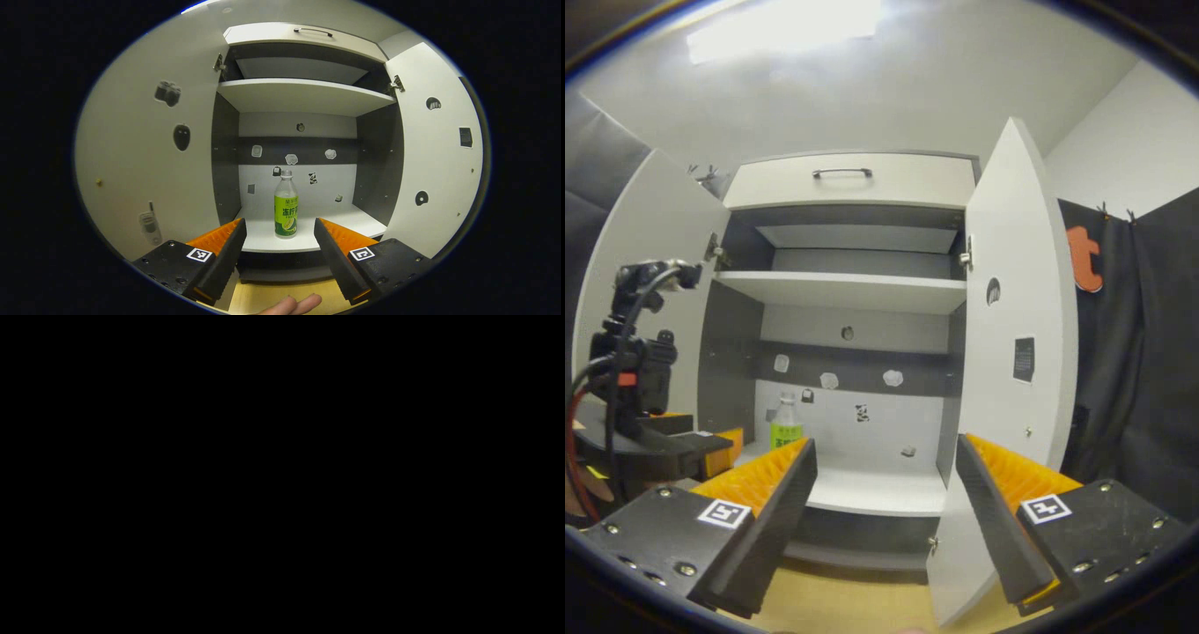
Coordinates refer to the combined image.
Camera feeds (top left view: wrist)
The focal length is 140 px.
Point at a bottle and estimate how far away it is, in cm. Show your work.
Position in the image: (286, 204)
Endpoints: (274, 204), (298, 204)
Size in the image = 298 - 274 = 24 px
True size ≈ 5.7 cm
Distance from the camera = focal length × true size / size in the image = 140 × 5.7 / 24 = 33.2 cm
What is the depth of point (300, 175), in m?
0.529
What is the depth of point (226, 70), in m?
0.260
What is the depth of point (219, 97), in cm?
30.2
